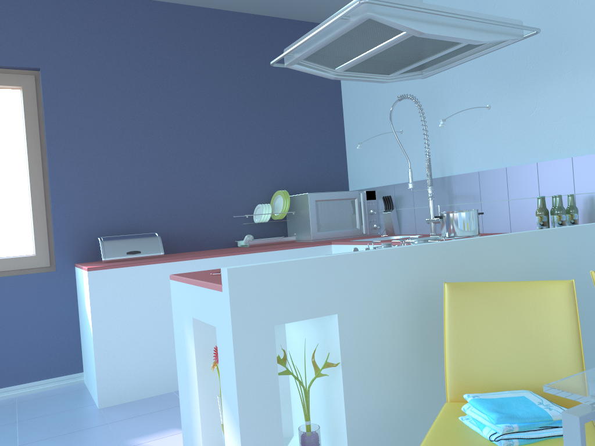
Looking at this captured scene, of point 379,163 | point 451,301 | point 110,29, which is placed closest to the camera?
point 451,301

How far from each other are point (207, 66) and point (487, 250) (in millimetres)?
2575

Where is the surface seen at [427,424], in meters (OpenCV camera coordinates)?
(0.44, 0.68, 1.73)

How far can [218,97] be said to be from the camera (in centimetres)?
375

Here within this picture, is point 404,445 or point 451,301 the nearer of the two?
point 451,301

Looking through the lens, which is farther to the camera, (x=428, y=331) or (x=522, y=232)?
(x=522, y=232)

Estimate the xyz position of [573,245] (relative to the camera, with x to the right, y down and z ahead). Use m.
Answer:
(1.15, 0.10, 2.15)

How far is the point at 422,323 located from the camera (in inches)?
68.5

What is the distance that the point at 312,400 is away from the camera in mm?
1747

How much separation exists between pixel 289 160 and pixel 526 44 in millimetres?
1864

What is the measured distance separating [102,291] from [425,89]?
237 centimetres

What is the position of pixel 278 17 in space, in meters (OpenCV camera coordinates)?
(-0.15, -1.60, 4.01)

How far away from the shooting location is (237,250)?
3388 mm

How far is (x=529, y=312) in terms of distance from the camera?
4.62 ft

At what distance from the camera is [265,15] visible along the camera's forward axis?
3950 mm

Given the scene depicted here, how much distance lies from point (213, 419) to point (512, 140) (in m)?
2.18

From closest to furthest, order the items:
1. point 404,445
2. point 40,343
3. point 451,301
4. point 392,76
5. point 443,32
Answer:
point 451,301 → point 404,445 → point 443,32 → point 392,76 → point 40,343

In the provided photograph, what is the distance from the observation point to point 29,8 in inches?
125

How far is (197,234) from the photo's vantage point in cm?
364

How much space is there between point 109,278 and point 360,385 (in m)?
1.69

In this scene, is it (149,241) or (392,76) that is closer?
(392,76)

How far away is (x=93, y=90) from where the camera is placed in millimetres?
3335

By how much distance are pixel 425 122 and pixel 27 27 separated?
259 cm
